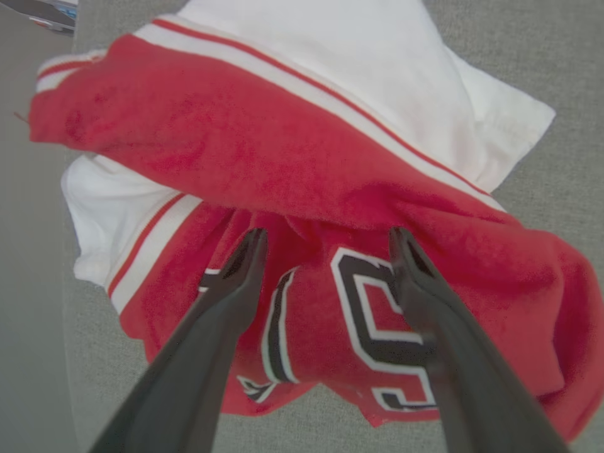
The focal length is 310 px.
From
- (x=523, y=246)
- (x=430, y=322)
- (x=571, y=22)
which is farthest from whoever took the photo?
(x=571, y=22)

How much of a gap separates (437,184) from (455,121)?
40 millimetres

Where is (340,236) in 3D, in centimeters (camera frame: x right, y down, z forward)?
(1.3, 0.3, 10.4)

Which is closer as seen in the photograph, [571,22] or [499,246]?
[499,246]

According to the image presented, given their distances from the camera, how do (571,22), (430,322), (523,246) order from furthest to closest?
(571,22) → (523,246) → (430,322)

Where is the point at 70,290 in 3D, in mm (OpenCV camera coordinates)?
(-145, 40, 195)

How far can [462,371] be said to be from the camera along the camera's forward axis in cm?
6.0

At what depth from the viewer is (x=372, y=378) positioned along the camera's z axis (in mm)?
86

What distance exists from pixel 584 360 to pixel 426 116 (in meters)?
0.101

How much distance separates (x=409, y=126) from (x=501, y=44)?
68 mm

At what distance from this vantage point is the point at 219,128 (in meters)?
0.092

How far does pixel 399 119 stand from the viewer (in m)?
0.122

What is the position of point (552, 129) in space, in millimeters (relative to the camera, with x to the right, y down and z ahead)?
(118, -46, 136)

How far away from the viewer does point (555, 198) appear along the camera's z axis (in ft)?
0.455

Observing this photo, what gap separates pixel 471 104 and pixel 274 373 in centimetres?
13.1

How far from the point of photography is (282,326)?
9.4cm

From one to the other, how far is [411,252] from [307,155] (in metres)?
0.043

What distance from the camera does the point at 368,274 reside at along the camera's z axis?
95 mm

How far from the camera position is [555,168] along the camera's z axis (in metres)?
0.137

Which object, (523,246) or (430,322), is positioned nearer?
(430,322)

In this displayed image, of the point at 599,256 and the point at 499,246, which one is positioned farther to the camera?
the point at 599,256

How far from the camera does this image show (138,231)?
0.138m

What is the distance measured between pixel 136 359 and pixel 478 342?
193 mm
